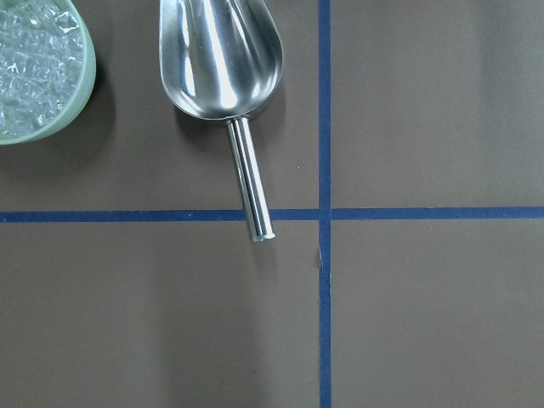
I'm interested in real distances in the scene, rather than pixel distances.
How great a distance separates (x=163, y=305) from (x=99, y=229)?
0.09 m

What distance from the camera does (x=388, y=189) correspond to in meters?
0.34

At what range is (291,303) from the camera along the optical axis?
0.34 meters

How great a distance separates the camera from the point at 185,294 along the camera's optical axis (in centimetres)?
34.6

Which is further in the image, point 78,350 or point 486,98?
point 78,350

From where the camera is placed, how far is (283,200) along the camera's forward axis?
34.1cm

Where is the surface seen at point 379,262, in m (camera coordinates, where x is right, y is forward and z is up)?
(0.091, 0.337, -0.051)

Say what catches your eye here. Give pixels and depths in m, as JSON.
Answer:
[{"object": "steel scoop", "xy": [223, 59], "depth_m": 0.314}]

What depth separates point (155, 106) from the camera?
344 mm

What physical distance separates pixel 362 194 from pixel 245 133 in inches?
4.53

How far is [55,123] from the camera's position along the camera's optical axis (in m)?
0.29

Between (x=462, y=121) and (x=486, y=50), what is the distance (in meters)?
0.06

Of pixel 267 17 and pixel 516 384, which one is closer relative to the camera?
pixel 267 17

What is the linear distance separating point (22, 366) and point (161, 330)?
133 millimetres

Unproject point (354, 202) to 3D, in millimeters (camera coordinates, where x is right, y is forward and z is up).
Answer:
(69, 338, 0)

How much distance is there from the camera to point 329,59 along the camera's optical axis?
0.34 m

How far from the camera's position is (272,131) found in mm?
340

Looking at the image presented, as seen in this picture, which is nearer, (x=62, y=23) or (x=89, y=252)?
(x=62, y=23)
